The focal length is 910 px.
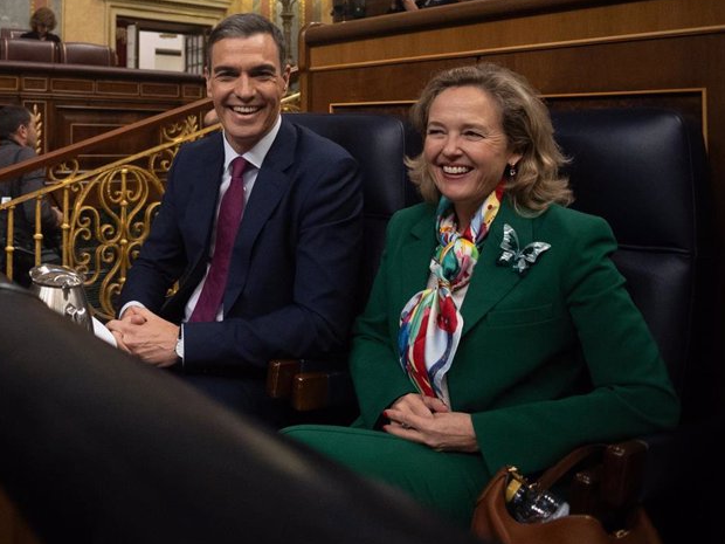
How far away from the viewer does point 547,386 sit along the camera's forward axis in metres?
1.51

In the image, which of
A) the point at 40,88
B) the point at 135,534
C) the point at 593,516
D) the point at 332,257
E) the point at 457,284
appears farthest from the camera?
the point at 40,88

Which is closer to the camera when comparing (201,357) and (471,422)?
(471,422)

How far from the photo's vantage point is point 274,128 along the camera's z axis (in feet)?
6.60

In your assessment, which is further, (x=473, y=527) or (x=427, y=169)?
(x=427, y=169)

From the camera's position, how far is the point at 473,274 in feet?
5.11

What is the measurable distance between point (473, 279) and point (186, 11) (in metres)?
11.0

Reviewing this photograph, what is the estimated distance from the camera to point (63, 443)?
368 mm

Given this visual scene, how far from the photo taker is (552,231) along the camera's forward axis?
4.98 ft

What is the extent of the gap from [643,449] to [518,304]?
0.31 metres

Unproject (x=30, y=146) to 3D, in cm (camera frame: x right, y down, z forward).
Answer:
(-181, -68, 493)

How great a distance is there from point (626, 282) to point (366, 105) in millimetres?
1175

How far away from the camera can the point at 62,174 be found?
7173mm

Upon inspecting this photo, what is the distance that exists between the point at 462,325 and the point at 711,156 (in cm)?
60

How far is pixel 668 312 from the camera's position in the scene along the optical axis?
1490mm

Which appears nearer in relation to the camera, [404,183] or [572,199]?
[572,199]

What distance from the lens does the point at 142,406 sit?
14.5 inches

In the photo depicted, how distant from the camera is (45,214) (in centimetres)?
423

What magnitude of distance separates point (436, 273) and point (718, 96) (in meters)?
0.63

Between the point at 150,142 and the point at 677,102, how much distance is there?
6121mm

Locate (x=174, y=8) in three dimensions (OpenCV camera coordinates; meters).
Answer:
(-2.42, -3.39, 11.67)

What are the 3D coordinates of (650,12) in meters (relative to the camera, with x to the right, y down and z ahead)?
(0.57, -0.51, 1.79)

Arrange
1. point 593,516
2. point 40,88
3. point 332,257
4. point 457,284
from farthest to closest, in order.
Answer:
point 40,88, point 332,257, point 457,284, point 593,516
